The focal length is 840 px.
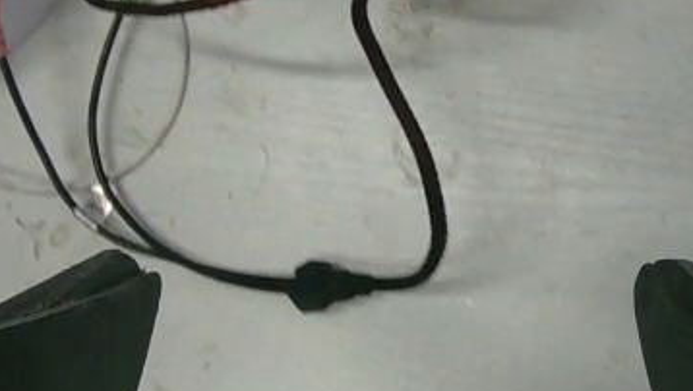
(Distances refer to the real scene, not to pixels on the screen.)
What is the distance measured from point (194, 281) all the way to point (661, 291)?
19.7 centimetres

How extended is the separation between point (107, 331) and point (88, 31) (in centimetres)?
21.2

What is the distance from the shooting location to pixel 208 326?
297 mm

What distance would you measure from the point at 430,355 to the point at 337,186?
63 mm

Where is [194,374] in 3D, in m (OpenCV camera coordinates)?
(-0.052, 0.062, 0.298)

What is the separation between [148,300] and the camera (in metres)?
0.16

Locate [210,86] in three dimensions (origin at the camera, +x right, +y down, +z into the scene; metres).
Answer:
(-0.048, -0.039, 0.302)

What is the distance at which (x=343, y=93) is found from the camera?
11.21 inches

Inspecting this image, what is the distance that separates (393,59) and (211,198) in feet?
0.26

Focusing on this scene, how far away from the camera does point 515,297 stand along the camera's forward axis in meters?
0.26

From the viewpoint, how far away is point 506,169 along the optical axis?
265 millimetres

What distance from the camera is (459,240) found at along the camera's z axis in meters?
0.27

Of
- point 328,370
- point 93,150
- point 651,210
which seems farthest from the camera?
point 93,150

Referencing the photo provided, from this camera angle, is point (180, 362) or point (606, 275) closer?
point (606, 275)

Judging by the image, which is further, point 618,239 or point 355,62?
point 355,62

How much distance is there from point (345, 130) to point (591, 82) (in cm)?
8.2

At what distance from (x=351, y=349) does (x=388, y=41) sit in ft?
0.34

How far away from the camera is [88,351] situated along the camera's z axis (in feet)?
0.41

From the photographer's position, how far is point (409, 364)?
27.3 centimetres

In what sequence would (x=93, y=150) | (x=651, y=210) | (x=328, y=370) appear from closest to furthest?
(x=651, y=210) → (x=328, y=370) → (x=93, y=150)

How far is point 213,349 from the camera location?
0.30m

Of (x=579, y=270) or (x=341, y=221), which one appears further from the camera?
(x=341, y=221)

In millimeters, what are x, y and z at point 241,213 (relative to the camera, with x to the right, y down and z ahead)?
(-36, 6, 295)
